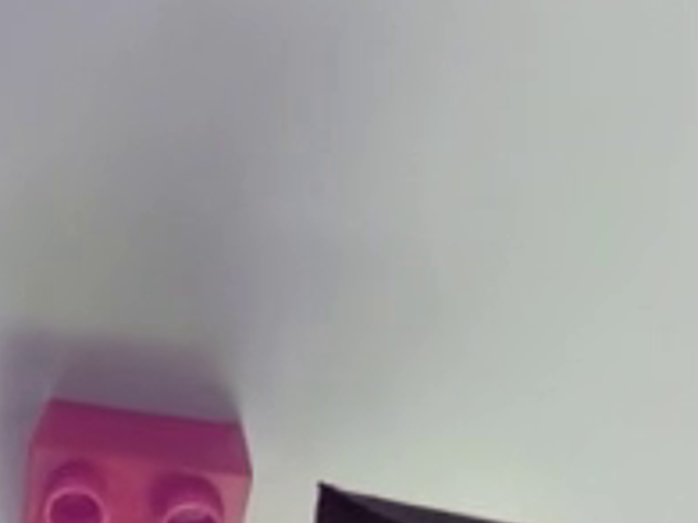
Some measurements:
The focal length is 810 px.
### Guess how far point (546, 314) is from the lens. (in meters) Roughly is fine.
approximately 0.14 meters

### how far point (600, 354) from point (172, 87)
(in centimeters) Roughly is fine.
approximately 9 centimeters

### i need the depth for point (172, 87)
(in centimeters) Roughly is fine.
approximately 12 centimeters

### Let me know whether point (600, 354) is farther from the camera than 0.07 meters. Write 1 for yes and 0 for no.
1

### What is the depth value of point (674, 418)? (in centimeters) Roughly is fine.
approximately 15 centimeters

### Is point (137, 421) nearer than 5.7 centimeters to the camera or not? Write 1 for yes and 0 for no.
0

